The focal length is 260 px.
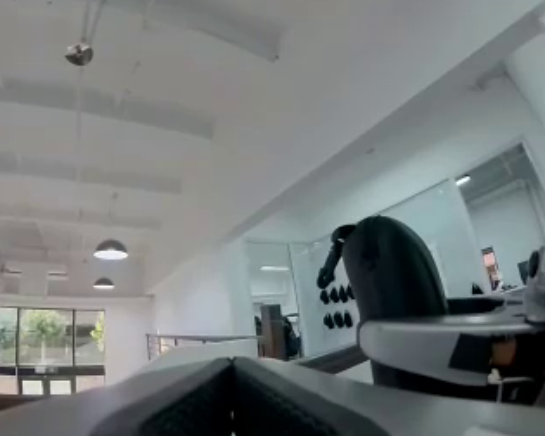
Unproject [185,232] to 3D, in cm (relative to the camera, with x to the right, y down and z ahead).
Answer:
(-154.6, 25.7, 450.6)

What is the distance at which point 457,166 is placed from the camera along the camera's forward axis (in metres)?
3.061

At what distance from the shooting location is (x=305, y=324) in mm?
4441

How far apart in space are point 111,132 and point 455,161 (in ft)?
15.354

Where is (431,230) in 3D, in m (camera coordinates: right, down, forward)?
(2.113, 0.149, 3.273)

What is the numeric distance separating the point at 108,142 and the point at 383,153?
13.521ft

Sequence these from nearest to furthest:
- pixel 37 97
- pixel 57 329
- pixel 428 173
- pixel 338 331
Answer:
pixel 37 97 < pixel 428 173 < pixel 338 331 < pixel 57 329

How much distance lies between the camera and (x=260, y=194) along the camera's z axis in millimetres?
2700

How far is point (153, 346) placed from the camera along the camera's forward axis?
19.752 ft

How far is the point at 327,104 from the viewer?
80.14 inches

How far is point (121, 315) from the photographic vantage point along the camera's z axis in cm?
594.9

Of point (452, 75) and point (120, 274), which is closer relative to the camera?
point (452, 75)

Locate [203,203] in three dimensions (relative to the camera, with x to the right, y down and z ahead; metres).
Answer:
(-1.068, -0.237, 3.958)

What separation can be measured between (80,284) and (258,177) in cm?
595.8

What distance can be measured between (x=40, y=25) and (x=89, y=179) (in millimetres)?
2738

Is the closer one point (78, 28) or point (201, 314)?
point (78, 28)

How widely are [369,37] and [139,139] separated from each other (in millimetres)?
3263

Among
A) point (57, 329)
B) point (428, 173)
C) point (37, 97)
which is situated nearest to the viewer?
point (37, 97)

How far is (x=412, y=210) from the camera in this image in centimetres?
352.6

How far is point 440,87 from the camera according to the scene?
1397 millimetres

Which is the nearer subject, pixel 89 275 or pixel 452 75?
pixel 452 75

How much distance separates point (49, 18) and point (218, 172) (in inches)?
106.29

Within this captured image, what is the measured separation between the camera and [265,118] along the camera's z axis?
274.7cm
